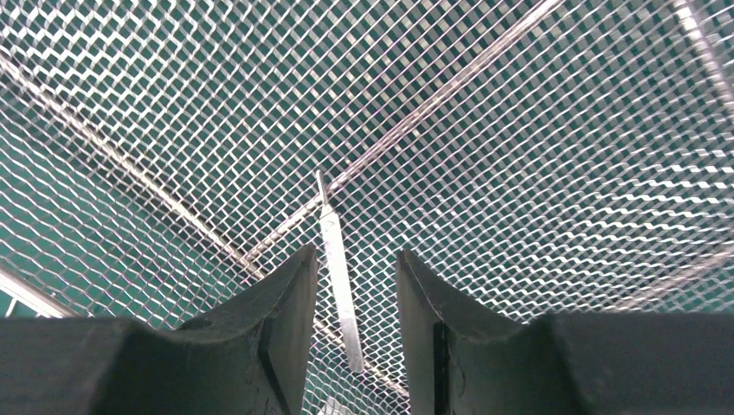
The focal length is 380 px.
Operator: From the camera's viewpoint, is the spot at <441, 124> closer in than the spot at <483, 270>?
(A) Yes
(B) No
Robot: A
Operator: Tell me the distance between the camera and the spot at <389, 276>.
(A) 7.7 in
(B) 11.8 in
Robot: A
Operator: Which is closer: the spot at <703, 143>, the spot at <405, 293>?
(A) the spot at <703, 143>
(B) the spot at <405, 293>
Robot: B
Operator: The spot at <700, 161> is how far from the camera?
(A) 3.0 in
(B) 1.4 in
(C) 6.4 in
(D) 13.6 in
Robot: C
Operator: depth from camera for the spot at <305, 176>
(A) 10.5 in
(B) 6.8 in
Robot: B
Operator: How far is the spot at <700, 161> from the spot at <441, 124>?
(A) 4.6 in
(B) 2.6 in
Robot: A
